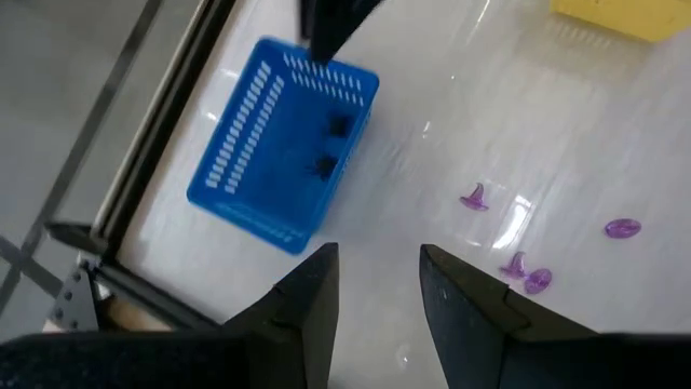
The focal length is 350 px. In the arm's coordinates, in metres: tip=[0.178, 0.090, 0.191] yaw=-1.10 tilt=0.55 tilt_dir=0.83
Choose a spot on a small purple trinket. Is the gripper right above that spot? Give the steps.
Small purple trinket: at (622, 228)
Spot straight below the gripper: (409, 256)
Error right in the picture ≈ 0.166 m
Error up in the picture ≈ 0.021 m
Picture right, in the arm's axes = (cos(yaw), sin(yaw)) = (cos(-1.10), sin(-1.10)) = (0.454, -0.891)
Picture up, in the arm's axes = (-sin(yaw), cos(yaw)) = (0.891, 0.454)
Move = error right × picture right + error up × picture up = 0.166 × (0.454, -0.891) + 0.021 × (0.891, 0.454) = (0.094, -0.138) m
Goal = tip + move = (0.178, 0.090) + (0.094, -0.138) = (0.272, -0.048) m
Length of the move = √(0.094² + (-0.138)²) = 0.167 m
Lined up (within 0.02 m)? 0.167 ≥ 0.02, so no
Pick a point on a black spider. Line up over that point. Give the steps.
Black spider: at (320, 169)
Spot straight below the gripper: (409, 256)
Error right in the picture ≈ -0.078 m
Error up in the picture ≈ 0.080 m
Picture right, in the arm's axes = (cos(yaw), sin(yaw)) = (cos(-1.10), sin(-1.10)) = (0.454, -0.891)
Picture up, in the arm's axes = (-sin(yaw), cos(yaw)) = (0.891, 0.454)
Move = error right × picture right + error up × picture up = -0.078 × (0.454, -0.891) + 0.080 × (0.891, 0.454) = (0.036, 0.106) m
Goal = tip + move = (0.178, 0.090) + (0.036, 0.106) = (0.214, 0.196) m
Length of the move = √(0.036² + 0.106²) = 0.112 m
Lined up to begin with (within 0.02 m)? 0.112 ≥ 0.02, so no
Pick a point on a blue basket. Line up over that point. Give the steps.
Blue basket: at (296, 115)
Spot straight below the gripper: (409, 256)
Error right in the picture ≈ -0.102 m
Error up in the picture ≈ 0.134 m
Picture right, in the arm's axes = (cos(yaw), sin(yaw)) = (cos(-1.10), sin(-1.10)) = (0.454, -0.891)
Picture up, in the arm's axes = (-sin(yaw), cos(yaw)) = (0.891, 0.454)
Move = error right × picture right + error up × picture up = -0.102 × (0.454, -0.891) + 0.134 × (0.891, 0.454) = (0.073, 0.152) m
Goal = tip + move = (0.178, 0.090) + (0.073, 0.152) = (0.251, 0.242) m
Length of the move = √(0.073² + 0.152²) = 0.169 m
Lined up to begin with (within 0.02 m)? 0.169 ≥ 0.02, so no
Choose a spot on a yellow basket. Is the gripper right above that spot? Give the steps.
Yellow basket: at (651, 19)
Spot straight below the gripper: (409, 256)
Error right in the picture ≈ 0.182 m
Error up in the picture ≈ 0.171 m
Picture right, in the arm's axes = (cos(yaw), sin(yaw)) = (cos(-1.10), sin(-1.10)) = (0.454, -0.891)
Picture up, in the arm's axes = (-sin(yaw), cos(yaw)) = (0.891, 0.454)
Move = error right × picture right + error up × picture up = 0.182 × (0.454, -0.891) + 0.171 × (0.891, 0.454) = (0.235, -0.085) m
Goal = tip + move = (0.178, 0.090) + (0.235, -0.085) = (0.413, 0.005) m
Length of the move = √(0.235² + (-0.085)²) = 0.250 m
Lined up (within 0.02 m)? 0.250 ≥ 0.02, so no
